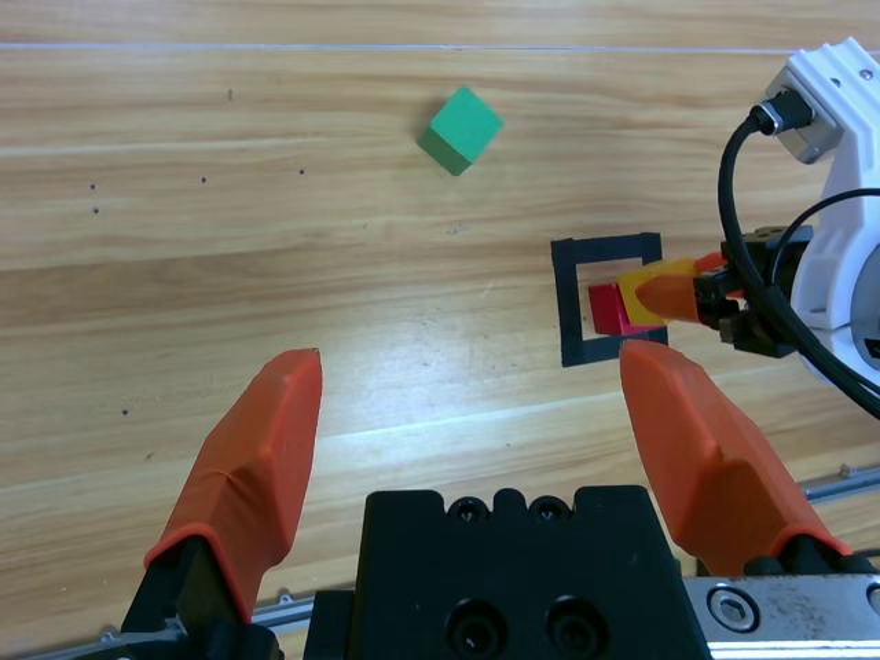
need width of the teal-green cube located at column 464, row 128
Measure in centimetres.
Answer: About 5.4 cm, judging by the image.
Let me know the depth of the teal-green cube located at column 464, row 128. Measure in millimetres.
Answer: Depth: 374 mm.
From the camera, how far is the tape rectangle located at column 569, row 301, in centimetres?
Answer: I'd estimate 44.1 cm.
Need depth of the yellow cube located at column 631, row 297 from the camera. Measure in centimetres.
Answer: Close to 39.6 cm.
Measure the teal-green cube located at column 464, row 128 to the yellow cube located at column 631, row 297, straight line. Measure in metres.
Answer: Around 0.171 m, point to point.
